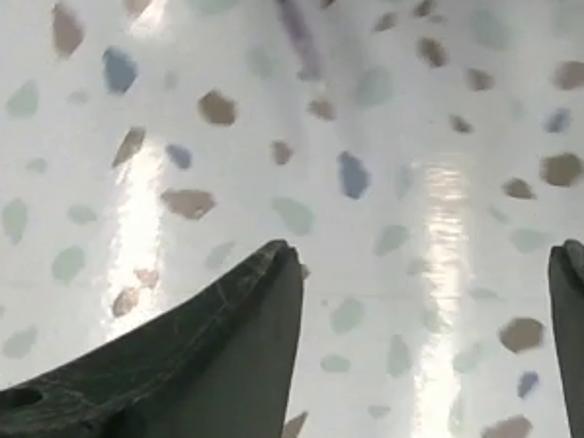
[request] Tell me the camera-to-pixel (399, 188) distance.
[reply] ~31.8 cm
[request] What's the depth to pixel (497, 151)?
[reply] ~31.4 cm
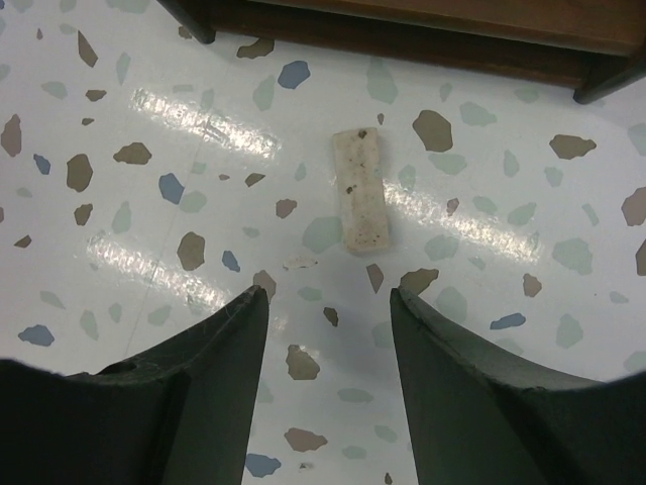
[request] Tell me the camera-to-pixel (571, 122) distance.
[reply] ~17.8 cm
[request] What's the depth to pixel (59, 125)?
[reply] ~20.0 cm
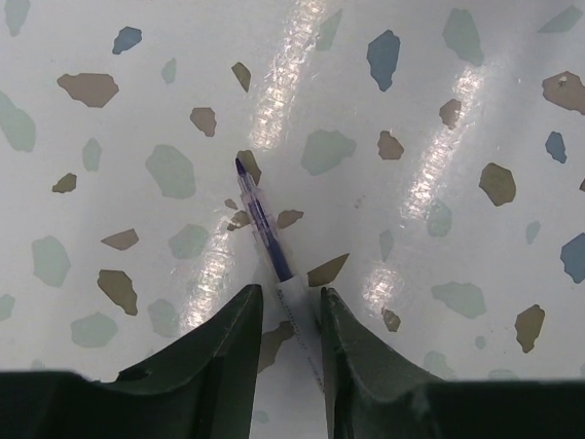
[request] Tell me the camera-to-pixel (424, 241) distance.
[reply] ~14.7 cm
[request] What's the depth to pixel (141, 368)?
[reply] ~7.6 cm
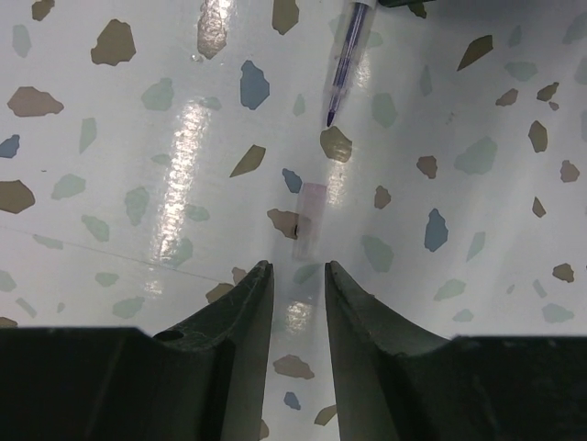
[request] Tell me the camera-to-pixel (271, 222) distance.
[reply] ~16.1 cm
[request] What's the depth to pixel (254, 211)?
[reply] ~16.0 cm
